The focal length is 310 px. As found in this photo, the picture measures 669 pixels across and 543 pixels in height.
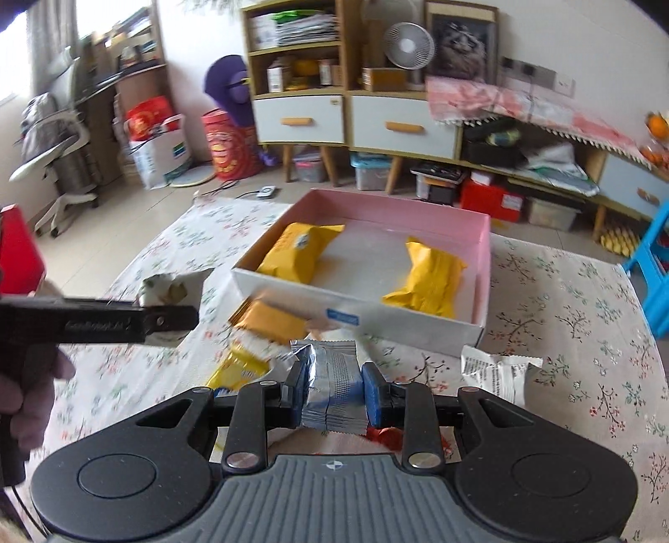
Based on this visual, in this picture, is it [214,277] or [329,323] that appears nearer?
[329,323]

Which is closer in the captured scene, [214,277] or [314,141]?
[214,277]

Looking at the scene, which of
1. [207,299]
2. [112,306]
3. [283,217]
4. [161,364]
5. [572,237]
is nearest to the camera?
[112,306]

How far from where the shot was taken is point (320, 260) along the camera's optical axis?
0.378m

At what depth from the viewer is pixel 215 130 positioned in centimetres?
119.4

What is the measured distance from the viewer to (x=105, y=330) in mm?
120

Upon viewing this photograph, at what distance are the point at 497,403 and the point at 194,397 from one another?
0.087 meters

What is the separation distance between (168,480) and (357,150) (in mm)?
1153

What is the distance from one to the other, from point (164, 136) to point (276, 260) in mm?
1483

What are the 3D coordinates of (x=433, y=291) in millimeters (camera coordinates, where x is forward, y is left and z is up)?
(269, -87, 3)

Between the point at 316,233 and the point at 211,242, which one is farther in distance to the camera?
the point at 211,242

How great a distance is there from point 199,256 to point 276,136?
890mm

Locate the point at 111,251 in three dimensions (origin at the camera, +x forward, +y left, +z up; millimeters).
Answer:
(1084, 976, 189)

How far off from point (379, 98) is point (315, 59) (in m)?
0.385

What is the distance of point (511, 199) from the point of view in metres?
0.947

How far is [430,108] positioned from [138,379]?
1.027 meters

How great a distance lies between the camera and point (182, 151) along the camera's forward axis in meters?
1.431

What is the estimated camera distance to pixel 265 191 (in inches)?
47.77

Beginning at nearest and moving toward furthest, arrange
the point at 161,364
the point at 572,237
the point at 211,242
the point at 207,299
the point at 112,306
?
the point at 112,306, the point at 161,364, the point at 207,299, the point at 211,242, the point at 572,237

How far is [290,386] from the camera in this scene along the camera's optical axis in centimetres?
10.3

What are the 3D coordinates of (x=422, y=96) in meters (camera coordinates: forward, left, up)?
(0.832, -0.282, 0.645)

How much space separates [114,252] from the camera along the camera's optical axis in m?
1.082

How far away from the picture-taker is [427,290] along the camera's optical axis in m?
0.269
